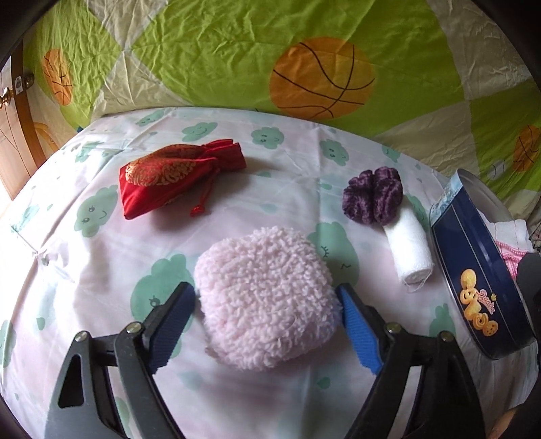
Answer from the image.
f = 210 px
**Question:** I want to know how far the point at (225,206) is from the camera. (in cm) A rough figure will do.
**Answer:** 17 cm

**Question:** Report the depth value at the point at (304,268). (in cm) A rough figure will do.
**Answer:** 10 cm

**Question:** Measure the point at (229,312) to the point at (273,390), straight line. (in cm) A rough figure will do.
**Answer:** 5 cm

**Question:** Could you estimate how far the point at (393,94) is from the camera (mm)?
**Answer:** 211 mm

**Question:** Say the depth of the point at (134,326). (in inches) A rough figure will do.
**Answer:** 3 in

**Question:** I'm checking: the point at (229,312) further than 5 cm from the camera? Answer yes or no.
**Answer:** yes

